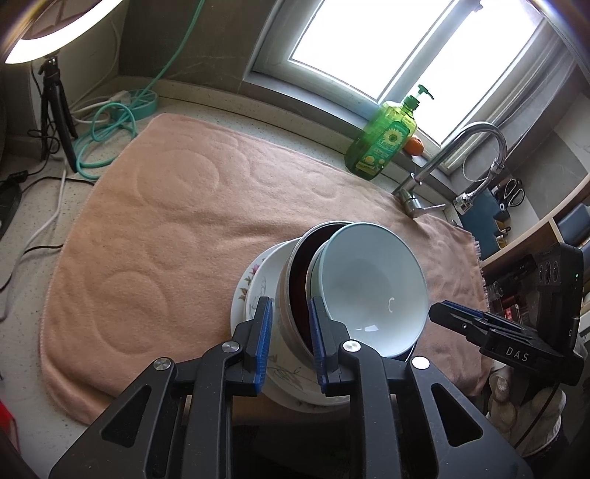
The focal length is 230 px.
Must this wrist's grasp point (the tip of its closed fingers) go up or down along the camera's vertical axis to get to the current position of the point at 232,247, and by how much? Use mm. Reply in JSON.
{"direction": "up", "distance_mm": 32}

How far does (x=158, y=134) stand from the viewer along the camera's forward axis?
296 mm

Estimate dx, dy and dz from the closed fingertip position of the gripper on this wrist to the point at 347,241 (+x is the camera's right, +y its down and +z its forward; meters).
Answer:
(0.046, -0.037, 0.047)

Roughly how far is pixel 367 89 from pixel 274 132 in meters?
0.333

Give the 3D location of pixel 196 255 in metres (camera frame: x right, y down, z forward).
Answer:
(-0.107, 0.011, 0.240)

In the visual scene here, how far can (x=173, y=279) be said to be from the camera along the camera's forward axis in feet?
0.712

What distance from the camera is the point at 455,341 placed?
354 mm

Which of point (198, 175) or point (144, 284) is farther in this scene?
point (198, 175)

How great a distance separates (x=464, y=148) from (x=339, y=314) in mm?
860

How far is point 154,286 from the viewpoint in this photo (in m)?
0.204

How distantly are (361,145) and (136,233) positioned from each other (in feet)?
1.599

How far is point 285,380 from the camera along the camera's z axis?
0.175 m

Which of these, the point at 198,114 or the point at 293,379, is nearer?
the point at 293,379

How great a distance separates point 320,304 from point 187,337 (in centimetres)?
15.7

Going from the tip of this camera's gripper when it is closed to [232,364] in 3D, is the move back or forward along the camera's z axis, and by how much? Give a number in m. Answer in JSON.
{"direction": "back", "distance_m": 0.059}

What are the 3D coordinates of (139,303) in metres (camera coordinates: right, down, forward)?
(-0.155, 0.060, 0.189)

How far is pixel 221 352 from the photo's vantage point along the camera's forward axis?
73mm

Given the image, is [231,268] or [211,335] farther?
[231,268]

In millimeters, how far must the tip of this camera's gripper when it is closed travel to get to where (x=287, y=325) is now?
24

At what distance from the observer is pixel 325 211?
1.177 feet

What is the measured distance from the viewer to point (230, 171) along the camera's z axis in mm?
320

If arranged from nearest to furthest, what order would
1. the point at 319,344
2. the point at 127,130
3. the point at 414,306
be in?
the point at 319,344 < the point at 414,306 < the point at 127,130

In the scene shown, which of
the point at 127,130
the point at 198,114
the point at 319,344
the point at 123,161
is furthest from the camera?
the point at 198,114

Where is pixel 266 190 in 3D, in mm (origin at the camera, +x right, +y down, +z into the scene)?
(-36, -81, 328)

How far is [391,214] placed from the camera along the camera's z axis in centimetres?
44.5

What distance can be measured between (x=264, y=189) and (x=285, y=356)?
23.3 cm

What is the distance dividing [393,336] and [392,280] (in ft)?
0.174
